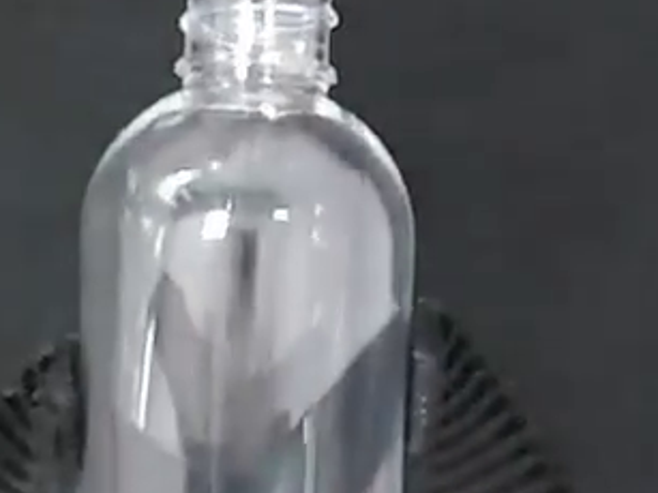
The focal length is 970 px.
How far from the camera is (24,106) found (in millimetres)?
171

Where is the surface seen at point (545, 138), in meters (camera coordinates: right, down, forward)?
(0.043, -0.022, 0.198)

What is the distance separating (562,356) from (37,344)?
11.0cm

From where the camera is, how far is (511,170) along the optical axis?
198 millimetres

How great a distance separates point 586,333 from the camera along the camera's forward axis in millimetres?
213

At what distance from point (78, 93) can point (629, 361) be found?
13.0 centimetres

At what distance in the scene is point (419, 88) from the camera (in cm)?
18.8

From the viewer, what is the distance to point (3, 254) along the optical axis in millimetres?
178

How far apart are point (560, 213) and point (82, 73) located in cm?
10.0

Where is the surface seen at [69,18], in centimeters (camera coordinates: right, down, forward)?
(-4.6, -4.0, 16.9)

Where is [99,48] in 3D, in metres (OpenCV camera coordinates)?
(-0.041, -0.035, 0.172)

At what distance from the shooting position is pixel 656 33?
0.20m

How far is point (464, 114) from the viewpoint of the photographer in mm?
192

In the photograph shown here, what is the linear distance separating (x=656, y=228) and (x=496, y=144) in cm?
4.2

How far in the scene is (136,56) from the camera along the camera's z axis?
0.570 ft

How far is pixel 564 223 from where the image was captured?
20.4cm

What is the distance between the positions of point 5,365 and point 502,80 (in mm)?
111

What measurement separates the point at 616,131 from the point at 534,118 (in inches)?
0.71
